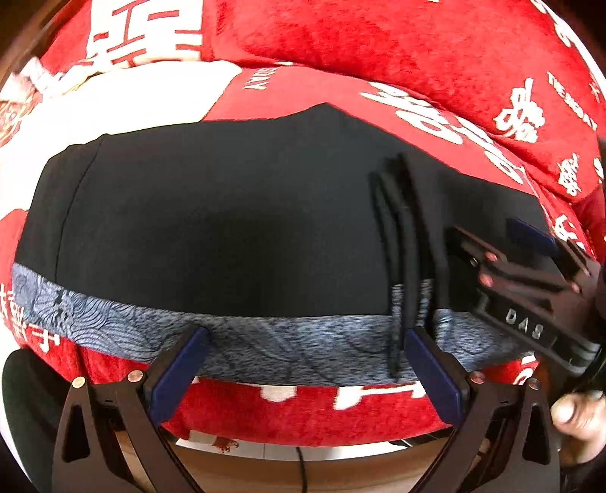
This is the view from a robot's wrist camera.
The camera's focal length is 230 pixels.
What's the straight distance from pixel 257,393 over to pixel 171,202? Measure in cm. 13.7
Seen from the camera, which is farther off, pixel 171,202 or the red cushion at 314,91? red cushion at 314,91
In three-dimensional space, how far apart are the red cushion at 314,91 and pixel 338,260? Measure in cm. 26.6
